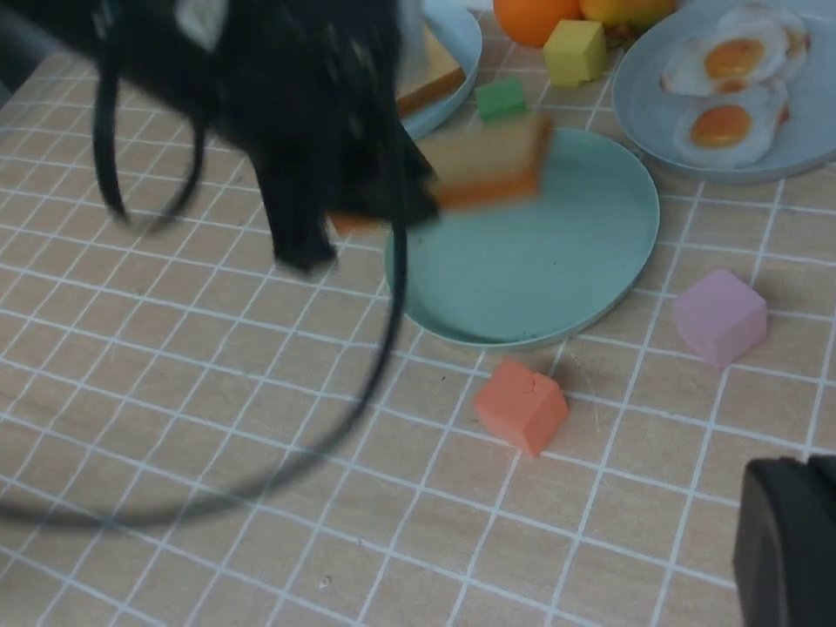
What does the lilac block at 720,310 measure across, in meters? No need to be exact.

About 0.05 meters.

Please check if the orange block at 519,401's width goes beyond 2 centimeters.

Yes

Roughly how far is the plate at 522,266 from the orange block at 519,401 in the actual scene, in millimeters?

They're about 124 millimeters apart.

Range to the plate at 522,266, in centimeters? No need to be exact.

Close to 52 centimeters.

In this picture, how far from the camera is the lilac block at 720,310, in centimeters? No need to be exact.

It's 42 centimeters away.

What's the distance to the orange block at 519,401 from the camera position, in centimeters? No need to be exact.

Around 43 centimeters.

